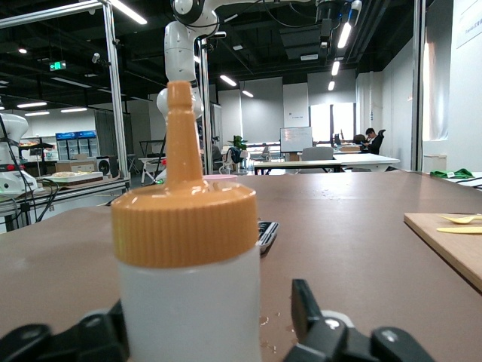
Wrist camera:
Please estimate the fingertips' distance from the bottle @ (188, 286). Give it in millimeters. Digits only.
82
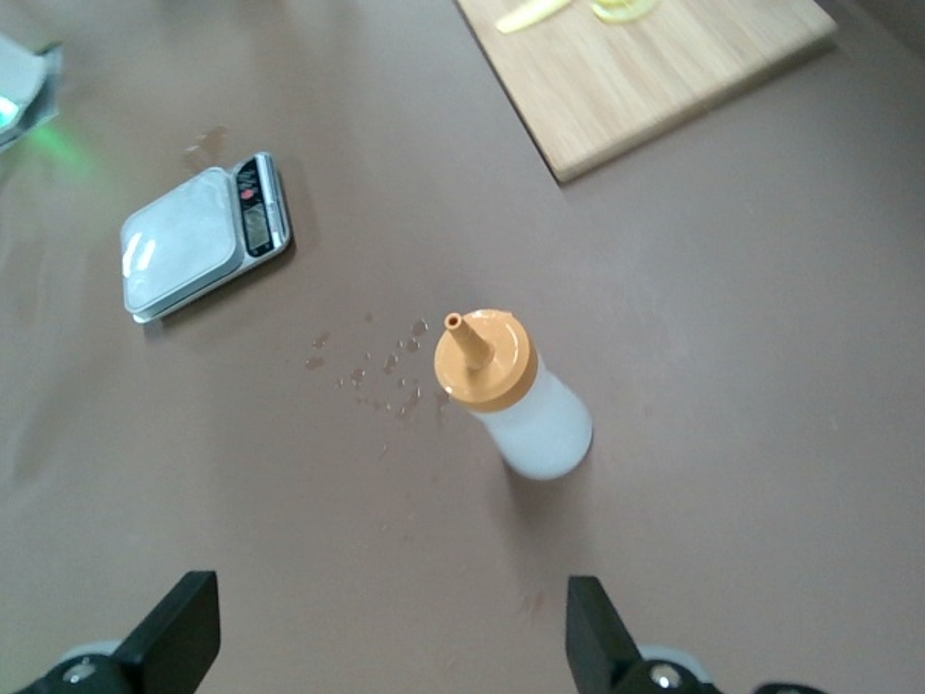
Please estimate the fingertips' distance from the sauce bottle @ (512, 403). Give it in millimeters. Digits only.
165
